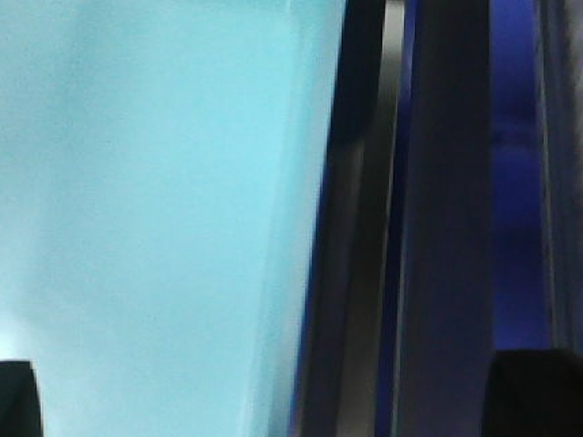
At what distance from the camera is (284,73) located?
0.255 meters

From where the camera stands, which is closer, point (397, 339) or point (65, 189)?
point (65, 189)

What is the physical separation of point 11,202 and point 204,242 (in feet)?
0.220

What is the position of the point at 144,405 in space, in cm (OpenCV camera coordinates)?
(-4.8, 6.1, 21.8)

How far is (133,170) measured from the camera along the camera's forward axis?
0.231 meters

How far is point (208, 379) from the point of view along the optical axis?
0.225 metres

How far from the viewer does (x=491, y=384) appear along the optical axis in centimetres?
11.0

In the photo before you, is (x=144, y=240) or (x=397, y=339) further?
(x=397, y=339)

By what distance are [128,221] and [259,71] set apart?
0.243ft

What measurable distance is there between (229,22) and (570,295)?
19.7 cm

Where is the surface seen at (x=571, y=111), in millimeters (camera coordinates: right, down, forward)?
(149, -57, 369)

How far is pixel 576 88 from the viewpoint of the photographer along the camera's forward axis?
37.4 centimetres

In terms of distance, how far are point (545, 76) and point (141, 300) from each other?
0.856ft

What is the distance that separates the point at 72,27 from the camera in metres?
0.240

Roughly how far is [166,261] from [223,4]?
97 millimetres

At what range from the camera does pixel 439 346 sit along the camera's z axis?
0.279m

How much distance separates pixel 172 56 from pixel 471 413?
17.7 cm

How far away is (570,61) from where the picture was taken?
0.384 m

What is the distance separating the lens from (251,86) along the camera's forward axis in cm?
24.6

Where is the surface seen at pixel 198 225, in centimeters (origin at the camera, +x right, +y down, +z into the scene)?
(-3.2, 0.3, 23.1)
